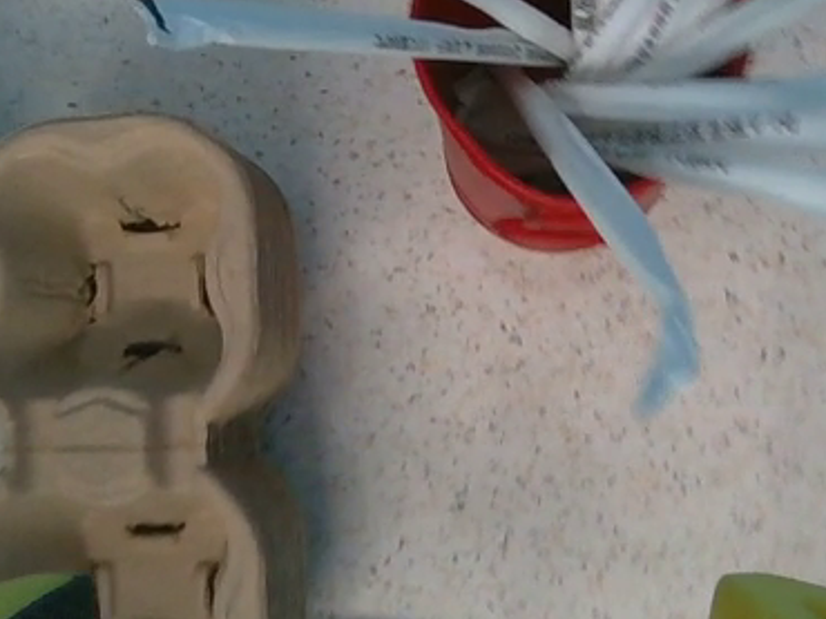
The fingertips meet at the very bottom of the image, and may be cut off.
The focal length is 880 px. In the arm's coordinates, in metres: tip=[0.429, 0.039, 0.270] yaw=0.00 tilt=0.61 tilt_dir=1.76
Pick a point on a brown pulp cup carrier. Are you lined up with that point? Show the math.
Brown pulp cup carrier: at (128, 273)
Spot straight below the gripper: (477, 471)
Offset right in the picture ≈ -0.124 m
Offset up in the picture ≈ 0.074 m
Picture right, in the arm's axes = (cos(yaw), sin(yaw)) = (cos(0.00), sin(0.00)) = (1.000, 0.000)
Picture up, in the arm's axes = (-sin(yaw), cos(yaw)) = (0.000, 1.000)
Move = offset right × picture right + offset up × picture up = -0.124 × (1.000, 0.000) + 0.074 × (0.000, 1.000) = (-0.124, 0.074) m
Goal = tip + move = (0.429, 0.039) + (-0.124, 0.074) = (0.305, 0.113) m
Distance to move = √((-0.124)² + 0.074²) = 0.144 m
Lined up (within 0.02 m)? 0.144 ≥ 0.02, so no
